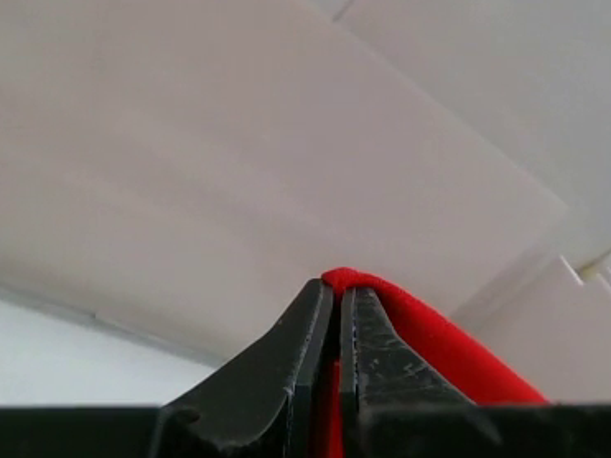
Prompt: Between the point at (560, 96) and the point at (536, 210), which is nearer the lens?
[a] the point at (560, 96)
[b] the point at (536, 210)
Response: [a] the point at (560, 96)

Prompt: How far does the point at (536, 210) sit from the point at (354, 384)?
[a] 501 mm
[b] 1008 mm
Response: [b] 1008 mm

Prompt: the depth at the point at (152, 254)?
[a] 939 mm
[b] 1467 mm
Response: [a] 939 mm

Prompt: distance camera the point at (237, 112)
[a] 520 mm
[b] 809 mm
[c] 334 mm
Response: [b] 809 mm

